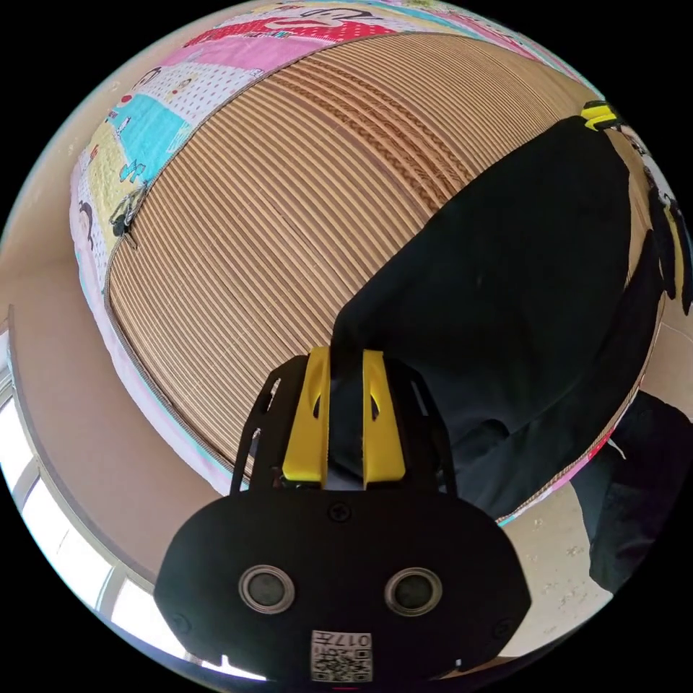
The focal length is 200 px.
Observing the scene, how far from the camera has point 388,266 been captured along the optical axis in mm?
153

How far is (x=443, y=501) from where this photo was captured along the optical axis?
0.155 ft

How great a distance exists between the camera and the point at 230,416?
20.8 cm

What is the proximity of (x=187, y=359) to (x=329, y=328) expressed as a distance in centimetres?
17.2

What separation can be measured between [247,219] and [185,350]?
0.511ft

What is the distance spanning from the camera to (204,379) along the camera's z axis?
0.20 m

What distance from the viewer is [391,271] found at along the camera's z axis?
0.15 meters

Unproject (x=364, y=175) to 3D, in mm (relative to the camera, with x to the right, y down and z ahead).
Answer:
(12, -146, 129)

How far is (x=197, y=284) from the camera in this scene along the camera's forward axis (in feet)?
0.54

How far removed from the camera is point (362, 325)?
167 millimetres

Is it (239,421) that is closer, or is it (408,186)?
(408,186)

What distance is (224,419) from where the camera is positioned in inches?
8.30

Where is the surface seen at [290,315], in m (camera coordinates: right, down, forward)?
(-0.051, -0.033, 0.170)

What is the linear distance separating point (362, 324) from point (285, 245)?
0.09 m

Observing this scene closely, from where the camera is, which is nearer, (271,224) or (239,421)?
(271,224)

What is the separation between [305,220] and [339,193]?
0.04 meters

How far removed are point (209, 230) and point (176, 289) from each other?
0.07 meters

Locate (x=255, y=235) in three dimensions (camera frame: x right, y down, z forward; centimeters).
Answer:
(-8.1, -10.2, 14.9)

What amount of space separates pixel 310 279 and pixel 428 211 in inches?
4.47

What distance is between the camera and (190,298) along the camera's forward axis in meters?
0.17

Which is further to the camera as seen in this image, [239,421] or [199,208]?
[239,421]
